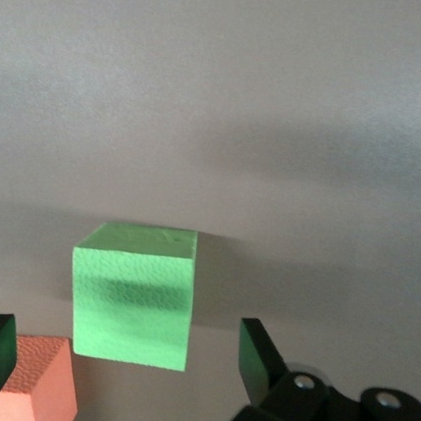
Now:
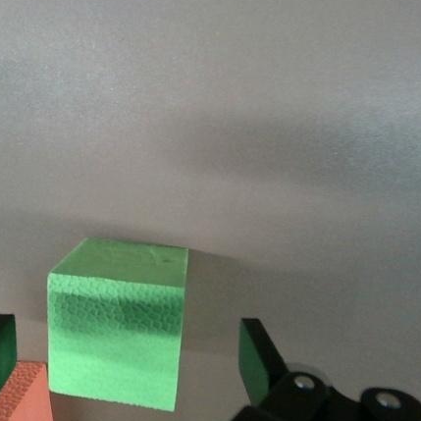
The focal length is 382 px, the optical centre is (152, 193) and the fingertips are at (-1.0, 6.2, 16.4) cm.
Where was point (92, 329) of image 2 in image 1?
[112, 296]
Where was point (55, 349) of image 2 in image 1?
[79, 316]
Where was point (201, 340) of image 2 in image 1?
[209, 312]
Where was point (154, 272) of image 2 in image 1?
[166, 248]
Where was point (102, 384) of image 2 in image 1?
[120, 346]
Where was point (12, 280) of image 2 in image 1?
[38, 261]
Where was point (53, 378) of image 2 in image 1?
[77, 342]
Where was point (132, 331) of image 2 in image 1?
[147, 298]
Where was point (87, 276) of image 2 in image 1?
[108, 249]
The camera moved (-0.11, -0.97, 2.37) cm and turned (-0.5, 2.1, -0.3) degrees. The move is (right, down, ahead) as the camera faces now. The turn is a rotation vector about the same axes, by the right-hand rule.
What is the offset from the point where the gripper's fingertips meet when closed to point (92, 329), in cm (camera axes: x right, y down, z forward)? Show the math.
Match in image 1: (112, 296)
Lens distortion: small
Corrected for the turn = (112, 296) rotated by (0.5, -2.1, 0.3) degrees = (97, 293)
Disparity in y = 293 − 329 = -36 px
Pixels from centre = 293 − 193 = 100 px
Depth = (focal length × move down − pixels from centre × move ahead) ÷ disparity = (382 × (-0.97) − 100 × 2.37) ÷ (-36) = (-370.54 − 237) ÷ (-36) = -607.54 ÷ (-36) = 16.9 cm
Right of the camera = (x − centre x) × depth ÷ focal length = (92 − 152) × 16.9 ÷ 382 = -2.7 cm
Down from the camera = (y − centre y) × depth ÷ focal length = (329 − 193) × 16.9 ÷ 382 = 6.0 cm
Offset = (right, down, depth) − fingertips = (-2.7, 6.0, 16.9) − (-1.0, 6.2, 16.4) = (-1.7, -0.2, 0.5) cm
Is that point where the fingertips would close? yes
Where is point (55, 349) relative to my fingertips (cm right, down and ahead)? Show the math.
Match in image 1: (79, 316)
Lens distortion: small
Corrected for the turn = (79, 316) rotated by (0.5, -2.1, 0.3) degrees = (64, 313)
Disparity in y = 313 − 349 = -36 px
Pixels from centre = 313 − 193 = 120 px
Depth = (focal length × move down − pixels from centre × move ahead) ÷ disparity = (382 × (-0.97) − 120 × 2.37) ÷ (-36) = (-370.54 − 284.4) ÷ (-36) = -654.94 ÷ (-36) = 18.2 cm
Right of the camera = (x − centre x) × depth ÷ focal length = (55 − 152) × 18.2 ÷ 382 = -4.6 cm
Down from the camera = (y − centre y) × depth ÷ focal length = (349 − 193) × 18.2 ÷ 382 = 7.4 cm
Offset = (right, down, depth) − fingertips = (-4.6, 7.4, 18.2) − (-1.0, 6.2, 16.4) = (-3.6, 1.2, 1.8) cm
Is that point where the fingertips would close? no
